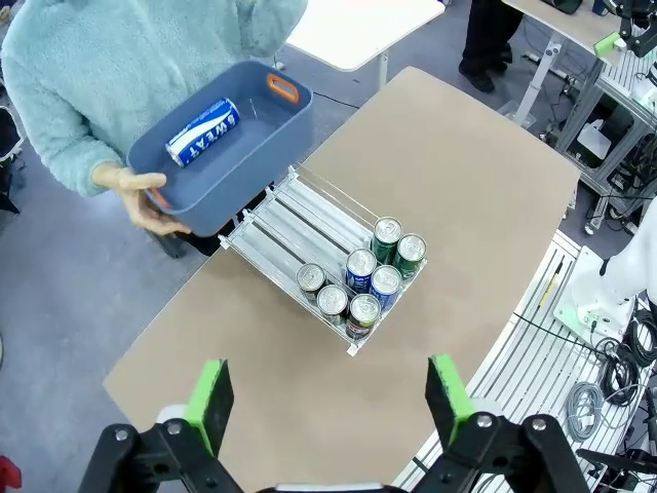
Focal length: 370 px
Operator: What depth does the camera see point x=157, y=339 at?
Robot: Estimated at 0.729 meters.
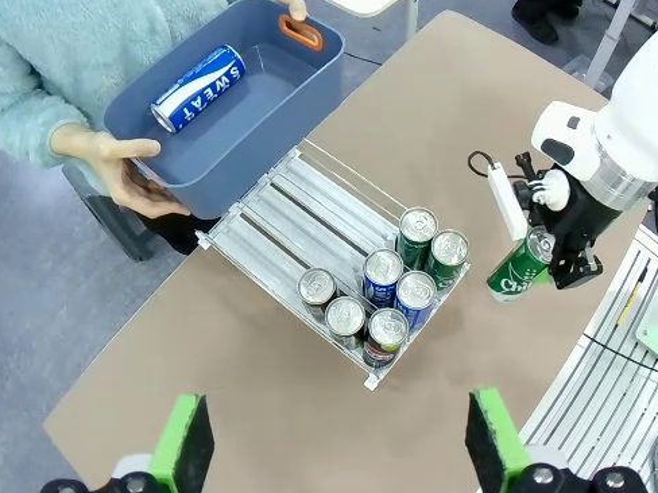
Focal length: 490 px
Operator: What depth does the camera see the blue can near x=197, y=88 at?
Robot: Estimated at 0.601 meters.
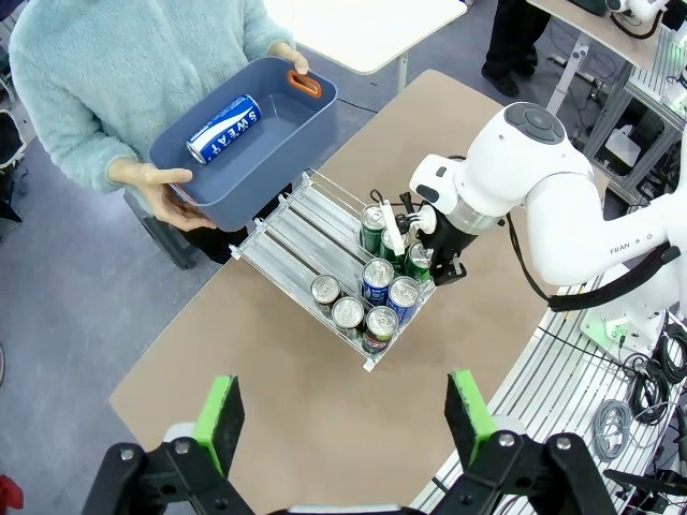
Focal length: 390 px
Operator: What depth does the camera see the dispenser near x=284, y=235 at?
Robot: Estimated at 0.813 meters.
